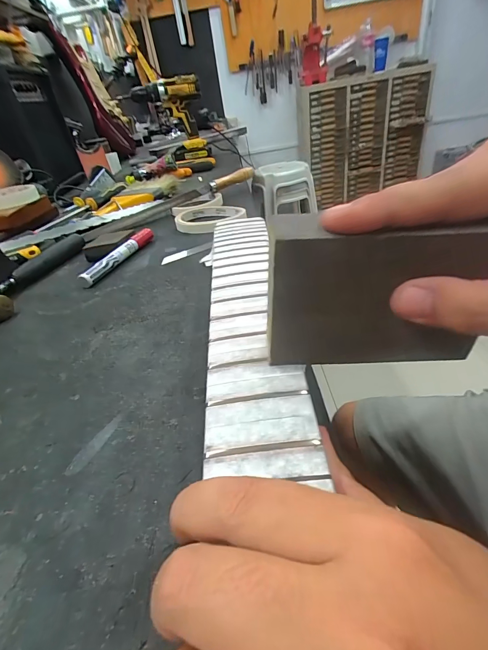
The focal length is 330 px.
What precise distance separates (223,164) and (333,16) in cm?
184.2

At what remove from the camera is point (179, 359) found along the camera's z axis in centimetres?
23.5

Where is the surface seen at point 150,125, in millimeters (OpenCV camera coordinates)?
(-611, -1309, 2176)

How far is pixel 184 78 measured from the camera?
893 mm

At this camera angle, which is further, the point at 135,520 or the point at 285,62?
the point at 285,62

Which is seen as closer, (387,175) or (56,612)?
(56,612)

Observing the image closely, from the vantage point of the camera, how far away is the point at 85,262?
420 mm

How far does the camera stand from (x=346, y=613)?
0.068m

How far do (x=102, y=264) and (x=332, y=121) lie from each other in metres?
2.247

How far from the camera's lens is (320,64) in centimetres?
206.0

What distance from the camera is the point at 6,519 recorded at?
0.507 feet

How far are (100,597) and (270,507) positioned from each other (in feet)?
0.284

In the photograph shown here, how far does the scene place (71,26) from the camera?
4.593ft

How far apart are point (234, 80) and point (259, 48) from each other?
0.774 ft

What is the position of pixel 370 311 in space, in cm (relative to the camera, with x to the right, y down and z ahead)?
(5.7, -0.6, 14.9)

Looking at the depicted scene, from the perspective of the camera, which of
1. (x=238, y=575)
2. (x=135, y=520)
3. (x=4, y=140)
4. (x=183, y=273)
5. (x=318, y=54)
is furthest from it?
(x=318, y=54)

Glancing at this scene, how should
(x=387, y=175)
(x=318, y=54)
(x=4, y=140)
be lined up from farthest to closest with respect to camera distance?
(x=387, y=175)
(x=318, y=54)
(x=4, y=140)

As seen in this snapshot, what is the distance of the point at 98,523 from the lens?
5.78 inches

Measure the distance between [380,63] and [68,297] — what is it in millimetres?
2438

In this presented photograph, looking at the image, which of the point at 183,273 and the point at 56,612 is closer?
the point at 56,612

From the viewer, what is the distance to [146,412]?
0.649ft

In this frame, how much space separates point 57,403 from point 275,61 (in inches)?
103.16

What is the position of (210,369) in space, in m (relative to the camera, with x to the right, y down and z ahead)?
(-0.018, 0.024, 0.176)
